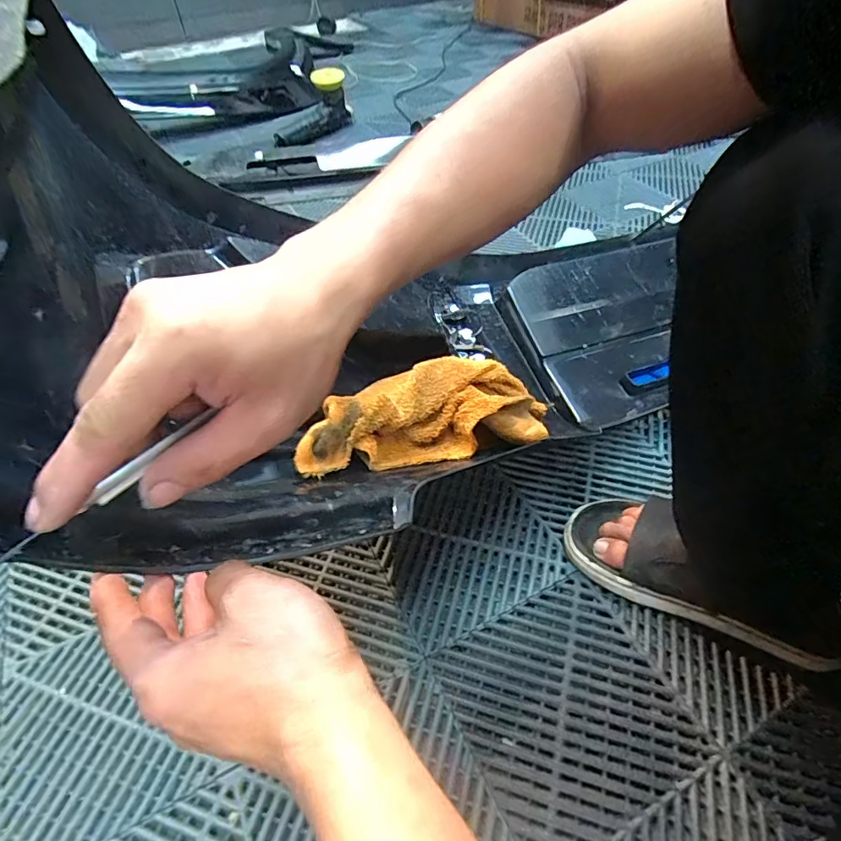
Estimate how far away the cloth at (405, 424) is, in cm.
52.1
